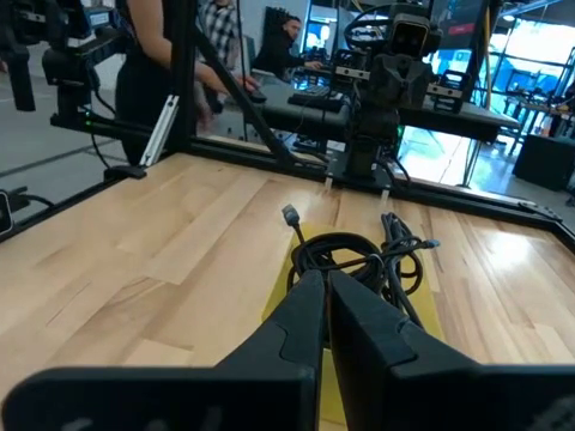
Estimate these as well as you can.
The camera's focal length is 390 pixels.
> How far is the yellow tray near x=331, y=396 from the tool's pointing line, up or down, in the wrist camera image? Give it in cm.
down: 17.0
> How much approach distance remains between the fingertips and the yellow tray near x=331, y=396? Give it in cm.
12.8
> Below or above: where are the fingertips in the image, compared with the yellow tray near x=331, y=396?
above
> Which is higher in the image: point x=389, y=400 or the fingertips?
the fingertips
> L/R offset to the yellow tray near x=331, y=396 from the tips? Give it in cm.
right: 1.9
